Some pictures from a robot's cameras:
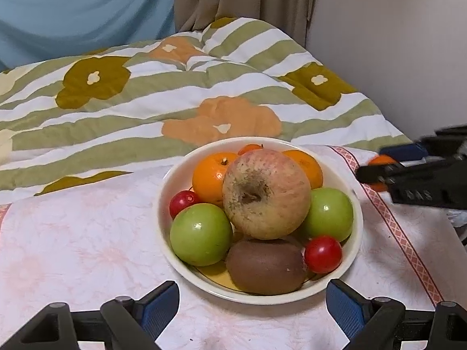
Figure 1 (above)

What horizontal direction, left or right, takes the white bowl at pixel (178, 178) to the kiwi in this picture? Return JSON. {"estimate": "right"}
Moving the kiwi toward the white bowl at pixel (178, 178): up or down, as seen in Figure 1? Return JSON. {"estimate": "up"}
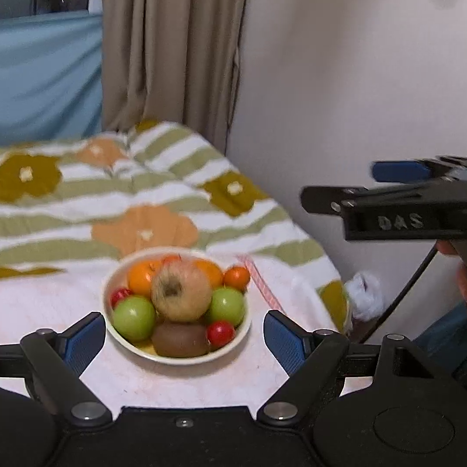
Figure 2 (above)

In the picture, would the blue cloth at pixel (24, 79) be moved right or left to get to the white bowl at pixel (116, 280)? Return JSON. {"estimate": "right"}
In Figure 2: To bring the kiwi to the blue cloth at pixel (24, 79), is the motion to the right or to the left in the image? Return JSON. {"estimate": "left"}
